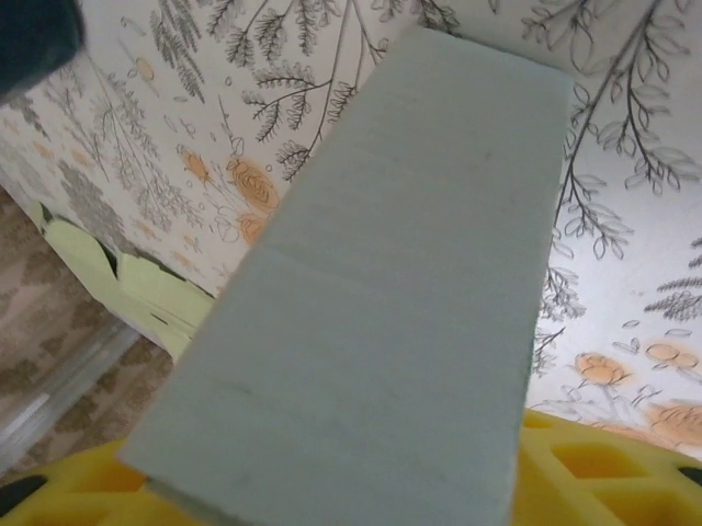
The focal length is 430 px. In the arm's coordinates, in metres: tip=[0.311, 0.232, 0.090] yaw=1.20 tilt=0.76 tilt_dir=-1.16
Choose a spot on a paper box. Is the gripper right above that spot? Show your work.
Paper box: at (384, 297)
Going straight down, the gripper lands at: (497, 206)
Offset right in the image ≈ -0.001 m
Offset up in the image ≈ 0.042 m (measured in the arm's xy plane; from this camera angle, the point appears below the landing spot)
Image right, in the arm's axes = (cos(yaw), sin(yaw)) = (cos(1.20), sin(1.20)) = (0.362, 0.932)
Image up, in the arm's axes = (-sin(yaw), cos(yaw)) = (-0.932, 0.362)
Move = offset right * image right + offset up * image up = -0.001 * (0.362, 0.932) + 0.042 * (-0.932, 0.362) = (-0.040, 0.014) m
New position = tip + move = (0.311, 0.232) + (-0.040, 0.014) = (0.271, 0.246) m
Distance to move = sqrt((-0.040)^2 + 0.014^2) = 0.042 m
Lined up (within 0.02 m)? 0.042 >= 0.02, so no
